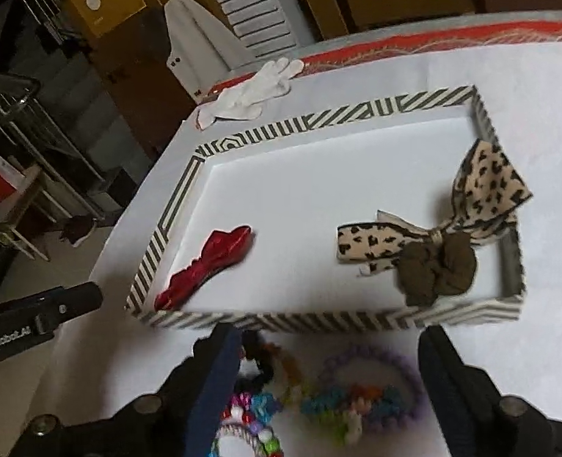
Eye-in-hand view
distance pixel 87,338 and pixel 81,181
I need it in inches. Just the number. 88
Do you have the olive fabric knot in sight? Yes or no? yes
